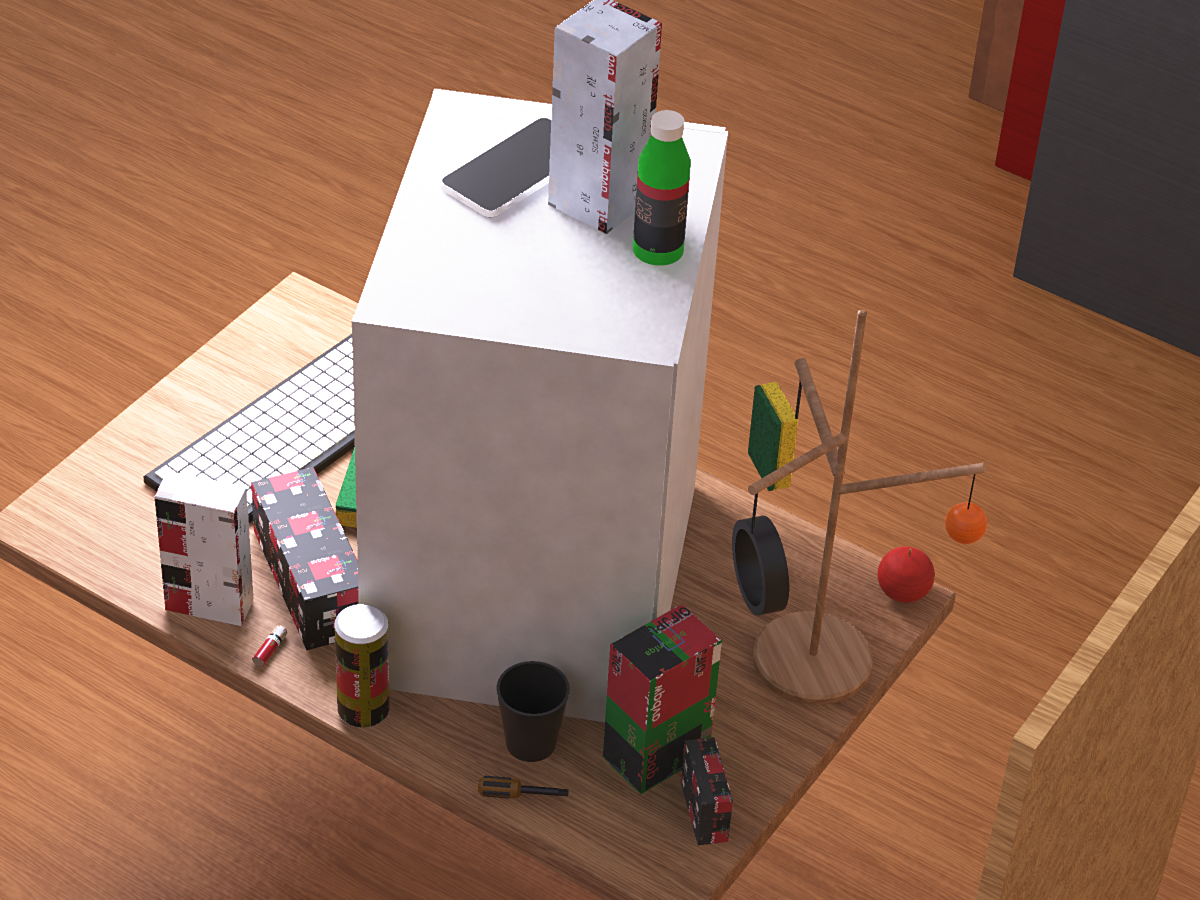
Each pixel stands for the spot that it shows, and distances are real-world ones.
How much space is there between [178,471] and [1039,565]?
1.414 metres

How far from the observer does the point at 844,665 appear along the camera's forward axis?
9.287ft

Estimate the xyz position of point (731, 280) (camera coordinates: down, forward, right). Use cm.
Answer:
(-26.9, 431.6, 20.9)

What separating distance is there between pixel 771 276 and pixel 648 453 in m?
1.850

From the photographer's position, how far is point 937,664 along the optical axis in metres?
3.734

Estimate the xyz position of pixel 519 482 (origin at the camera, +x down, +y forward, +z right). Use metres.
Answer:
(0.031, 2.566, -0.076)

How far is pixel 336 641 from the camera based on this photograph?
2688 mm

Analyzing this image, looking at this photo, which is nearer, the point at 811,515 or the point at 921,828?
the point at 921,828

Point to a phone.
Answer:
(504, 171)

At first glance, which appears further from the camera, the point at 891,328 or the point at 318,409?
the point at 891,328

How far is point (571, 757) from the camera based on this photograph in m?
2.742

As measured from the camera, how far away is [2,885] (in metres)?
3.393

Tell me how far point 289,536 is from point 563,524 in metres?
0.385

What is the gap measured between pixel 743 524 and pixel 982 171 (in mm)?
2087

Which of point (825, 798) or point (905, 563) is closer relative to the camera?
point (905, 563)

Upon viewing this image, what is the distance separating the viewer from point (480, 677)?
108.76 inches

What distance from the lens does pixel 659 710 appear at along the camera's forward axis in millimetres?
2637

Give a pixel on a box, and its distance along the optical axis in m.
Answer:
(601, 110), 2.480 m

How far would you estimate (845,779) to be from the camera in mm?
3577
